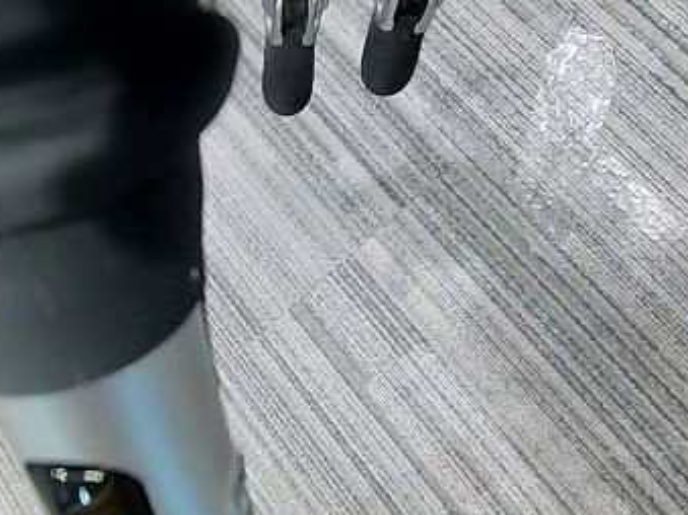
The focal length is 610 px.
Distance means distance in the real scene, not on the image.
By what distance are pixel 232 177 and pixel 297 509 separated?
352mm

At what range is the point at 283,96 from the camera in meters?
0.17

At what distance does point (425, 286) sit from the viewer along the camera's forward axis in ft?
2.06

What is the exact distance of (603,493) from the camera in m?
0.60

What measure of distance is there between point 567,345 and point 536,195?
0.451ft

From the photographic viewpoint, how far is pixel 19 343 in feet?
0.20

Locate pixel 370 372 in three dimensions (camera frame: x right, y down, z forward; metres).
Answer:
(0.023, 0.111, 0.624)

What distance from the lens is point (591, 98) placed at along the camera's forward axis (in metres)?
0.59

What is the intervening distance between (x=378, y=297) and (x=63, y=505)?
1.852 feet

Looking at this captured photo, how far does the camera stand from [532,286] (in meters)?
0.60

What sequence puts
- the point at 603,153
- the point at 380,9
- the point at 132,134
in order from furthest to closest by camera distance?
the point at 603,153, the point at 380,9, the point at 132,134

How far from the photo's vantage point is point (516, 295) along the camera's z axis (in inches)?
23.86

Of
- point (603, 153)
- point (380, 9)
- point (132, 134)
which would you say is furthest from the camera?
point (603, 153)

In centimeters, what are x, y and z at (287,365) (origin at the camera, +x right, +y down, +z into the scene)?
(-6.1, 11.1, 64.3)

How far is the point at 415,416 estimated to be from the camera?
0.61 m

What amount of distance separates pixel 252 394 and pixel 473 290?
9.78 inches

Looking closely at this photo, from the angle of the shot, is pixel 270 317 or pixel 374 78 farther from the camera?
pixel 270 317

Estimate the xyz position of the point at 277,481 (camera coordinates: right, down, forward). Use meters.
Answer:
(-0.071, 0.227, 0.644)

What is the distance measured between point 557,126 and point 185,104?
0.59m

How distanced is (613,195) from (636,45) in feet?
0.45

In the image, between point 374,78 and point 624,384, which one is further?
point 624,384

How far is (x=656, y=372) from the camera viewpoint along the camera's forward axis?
0.58m

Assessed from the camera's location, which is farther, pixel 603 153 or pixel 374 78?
pixel 603 153
